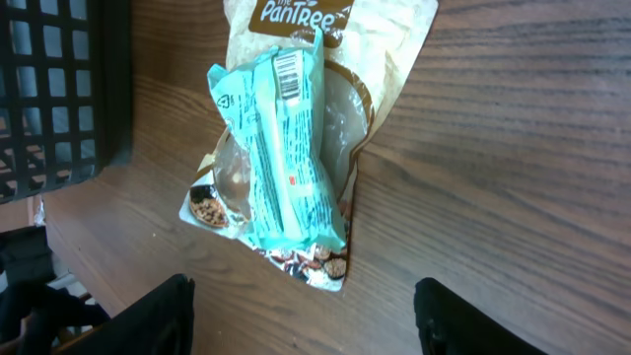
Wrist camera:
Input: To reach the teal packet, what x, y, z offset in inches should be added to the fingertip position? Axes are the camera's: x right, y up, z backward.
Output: (-1.0, 3.2, -3.4)
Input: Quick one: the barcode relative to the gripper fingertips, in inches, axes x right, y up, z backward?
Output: (-0.5, 3.8, -3.3)
